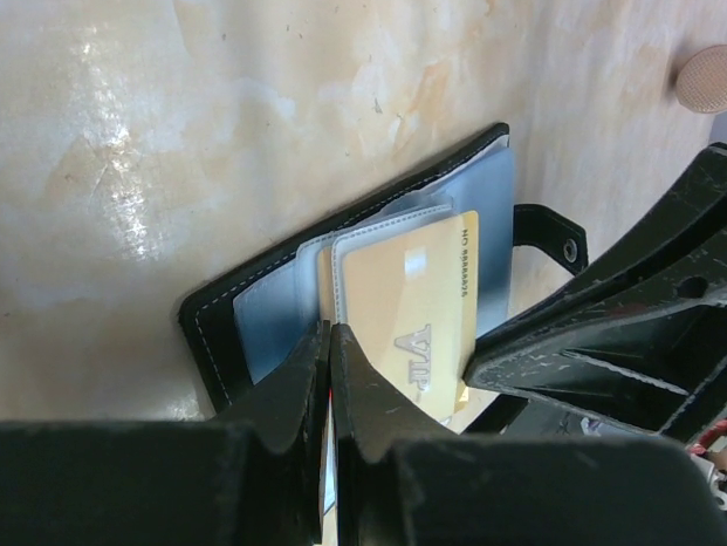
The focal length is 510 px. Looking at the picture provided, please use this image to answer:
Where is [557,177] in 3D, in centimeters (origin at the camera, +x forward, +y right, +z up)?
(28.0, 10.4, 5.1)

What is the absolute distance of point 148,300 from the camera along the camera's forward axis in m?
0.11

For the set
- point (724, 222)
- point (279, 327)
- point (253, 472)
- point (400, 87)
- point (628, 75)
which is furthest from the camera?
point (628, 75)

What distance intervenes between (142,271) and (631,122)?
0.35 metres

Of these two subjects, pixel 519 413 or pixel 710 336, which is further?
pixel 519 413

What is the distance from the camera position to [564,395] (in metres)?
0.20

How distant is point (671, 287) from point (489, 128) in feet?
0.29

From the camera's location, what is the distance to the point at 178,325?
119 mm

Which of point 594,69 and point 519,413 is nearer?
point 594,69

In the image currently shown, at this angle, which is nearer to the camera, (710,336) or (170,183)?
(170,183)

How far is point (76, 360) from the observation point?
0.10 meters

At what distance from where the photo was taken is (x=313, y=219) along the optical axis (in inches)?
5.70

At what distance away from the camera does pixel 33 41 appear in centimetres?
8.1

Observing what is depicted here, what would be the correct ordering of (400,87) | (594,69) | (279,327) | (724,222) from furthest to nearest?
(594,69)
(724,222)
(400,87)
(279,327)

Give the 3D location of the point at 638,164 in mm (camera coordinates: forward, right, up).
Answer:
(398, 208, 82)

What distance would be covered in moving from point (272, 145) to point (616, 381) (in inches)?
6.39

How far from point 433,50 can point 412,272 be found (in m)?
0.07

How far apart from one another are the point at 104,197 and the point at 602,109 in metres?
0.29

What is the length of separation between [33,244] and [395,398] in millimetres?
72

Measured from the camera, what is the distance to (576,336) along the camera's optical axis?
0.19m

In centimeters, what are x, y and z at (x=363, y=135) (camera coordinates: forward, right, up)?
(15.1, 0.0, 4.1)

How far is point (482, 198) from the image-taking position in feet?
0.64

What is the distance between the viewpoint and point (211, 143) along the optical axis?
113 millimetres
